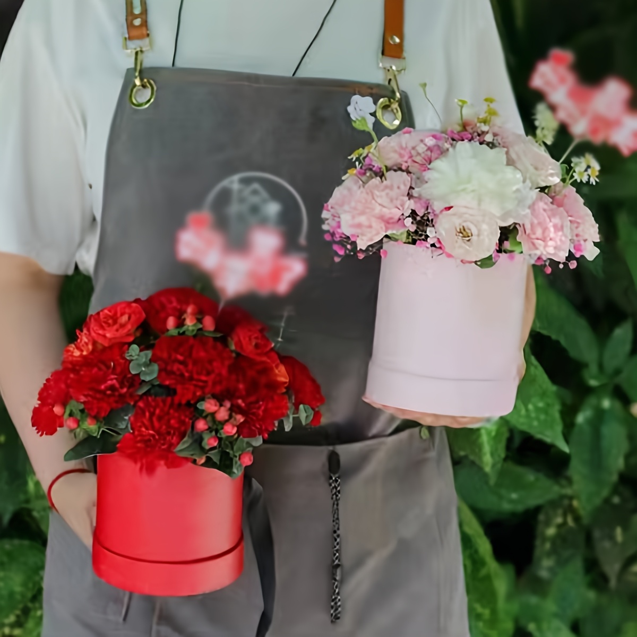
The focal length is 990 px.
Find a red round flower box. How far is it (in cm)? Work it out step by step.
Location: (166, 527)
Endpoints: (96, 510), (242, 547)
Apparent size = sqrt((242 - 96)^2 + (547 - 510)^2) = 151 px
Actual size: about 12.2 cm
Depth = focal length * actual size / apparent size = 990 * 12.2 / 151 = 80.0 cm
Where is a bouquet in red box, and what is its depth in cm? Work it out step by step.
Location: (172, 428)
Endpoints: (157, 593), (185, 290)
Apparent size = sqrt((185 - 157)^2 + (593 - 290)^2) = 304 px
Actual size: about 24.3 cm
Depth = focal length * actual size / apparent size = 990 * 24.3 / 304 = 79.1 cm
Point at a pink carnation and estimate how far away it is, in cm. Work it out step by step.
Location: (369, 206)
Endpoints: (328, 224), (410, 184)
Apparent size = sqrt((410 - 328)^2 + (224 - 184)^2) = 91 px
Actual size: about 7.5 cm
Depth = focal length * actual size / apparent size = 990 * 7.5 / 91 = 81.6 cm
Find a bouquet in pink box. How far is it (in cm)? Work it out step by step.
Location: (458, 251)
Endpoints: (432, 411), (488, 98)
Apparent size = sqrt((488 - 432)^2 + (411 - 98)^2) = 318 px
Actual size: about 27.0 cm
Depth = focal length * actual size / apparent size = 990 * 27.0 / 318 = 84.1 cm
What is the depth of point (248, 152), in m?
0.920
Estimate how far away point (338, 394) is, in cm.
95.2
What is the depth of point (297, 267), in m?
0.933
